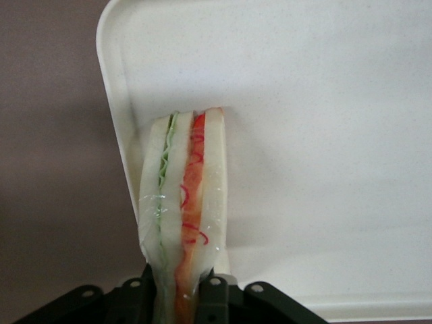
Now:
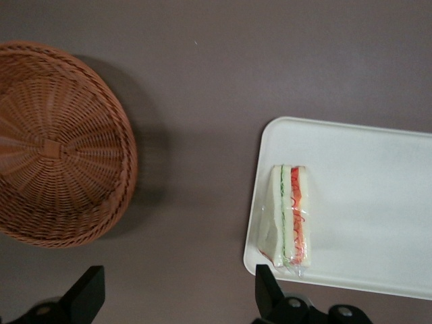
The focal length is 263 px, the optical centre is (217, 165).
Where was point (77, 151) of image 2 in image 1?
out of view
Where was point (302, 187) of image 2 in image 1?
[208, 154]
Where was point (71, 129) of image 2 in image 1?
out of view
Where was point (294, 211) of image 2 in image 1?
[185, 218]
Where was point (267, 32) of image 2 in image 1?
out of view
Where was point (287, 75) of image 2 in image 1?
out of view
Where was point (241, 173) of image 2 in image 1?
[98, 150]
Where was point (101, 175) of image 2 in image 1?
out of view
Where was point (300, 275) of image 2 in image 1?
hidden
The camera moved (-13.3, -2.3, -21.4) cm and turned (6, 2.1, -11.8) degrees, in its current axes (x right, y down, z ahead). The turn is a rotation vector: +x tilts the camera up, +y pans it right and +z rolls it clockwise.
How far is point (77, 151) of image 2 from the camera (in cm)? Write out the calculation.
Same point in image 1: out of view, so can't triangulate
Depth by eye ≈ 40.3 cm
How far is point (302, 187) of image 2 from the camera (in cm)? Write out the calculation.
Same point in image 1: (208, 154)
Lens distortion: small
Corrected for the turn = (208, 154) rotated by (-6, -2.1, 11.8) degrees = (198, 179)
Parallax in x = 198 − 302 = -104 px
Pixels from centre = 198 − 217 = -19 px
Depth = (focal length × move right − pixels from centre × move ahead) / parallax = (263 × (-13.3) − (-19) × (-21.4)) / (-104) = (-3497.9 − 406.6) / (-104) = -3904.5 / (-104) = 37.5 cm
